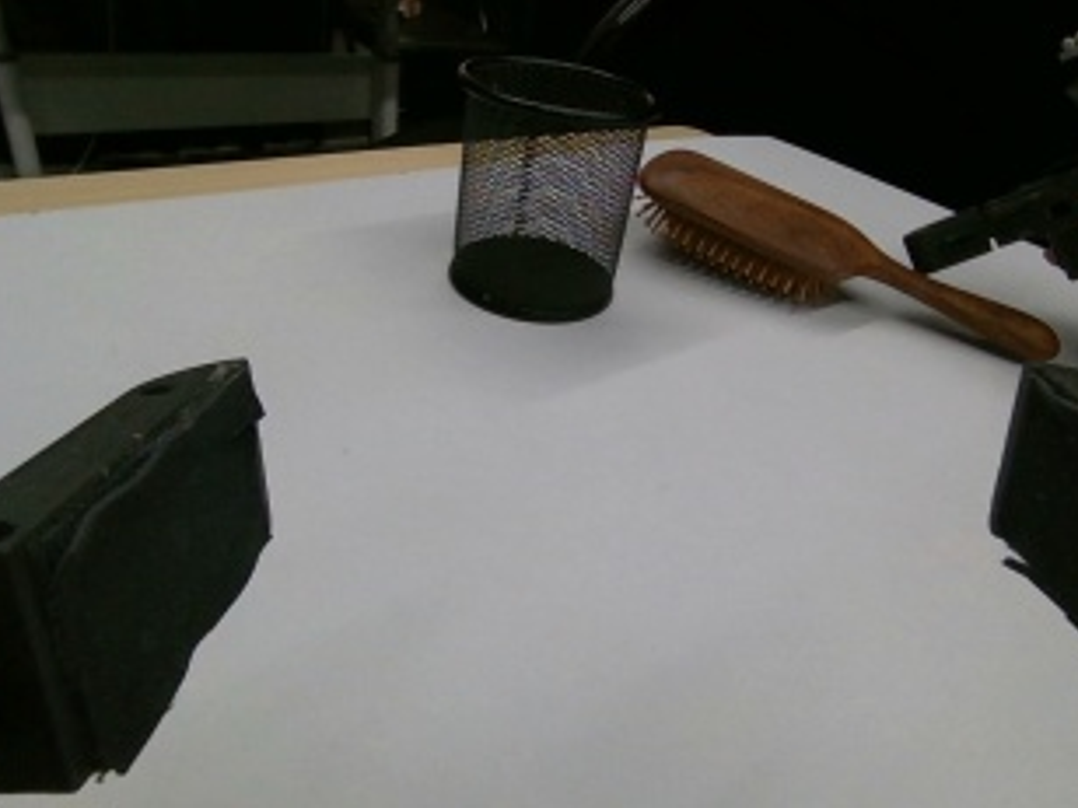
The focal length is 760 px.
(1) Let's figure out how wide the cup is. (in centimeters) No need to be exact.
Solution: 8
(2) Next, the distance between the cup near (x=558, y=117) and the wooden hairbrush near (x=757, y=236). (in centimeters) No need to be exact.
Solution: 14
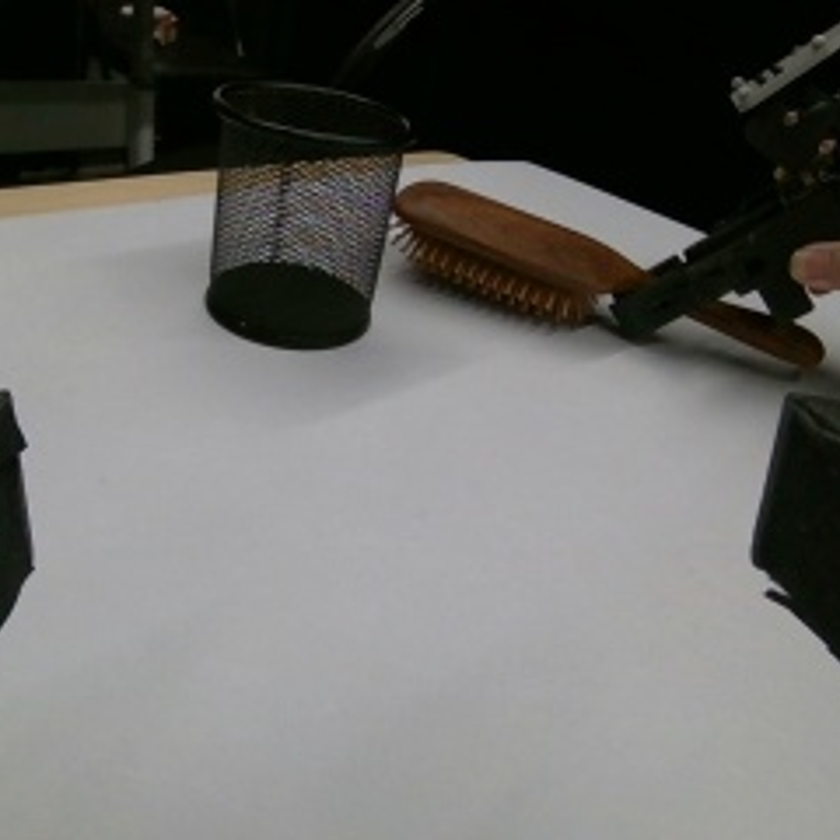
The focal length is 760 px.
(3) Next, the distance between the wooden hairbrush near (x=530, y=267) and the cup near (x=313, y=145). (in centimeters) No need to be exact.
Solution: 15
